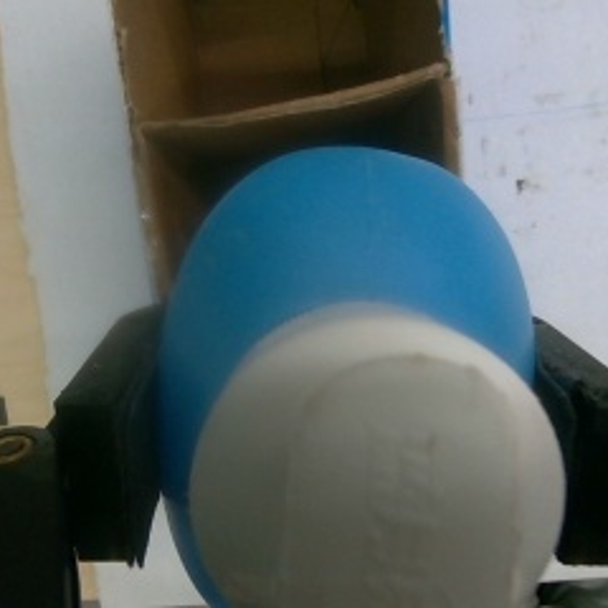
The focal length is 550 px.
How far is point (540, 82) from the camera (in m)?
0.313
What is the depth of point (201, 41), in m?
0.316
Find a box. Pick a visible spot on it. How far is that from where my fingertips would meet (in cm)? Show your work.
Where the fingertips would meet: pixel (318, 341), depth: about 11.4 cm
Box: pixel (262, 79), depth: about 31.8 cm
Ahead = object depth - fingertip depth = 31.8 - 11.4 = 20.4 cm
Right of the fingertips: about -1.5 cm
Down from the fingertips: about -13.8 cm
Distance = sqrt(ahead^2 + right^2 + down^2) = sqrt(20.4^2 + (-1.5)^2 + (-13.8)^2) = 24.7 cm
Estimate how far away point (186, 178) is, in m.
0.221
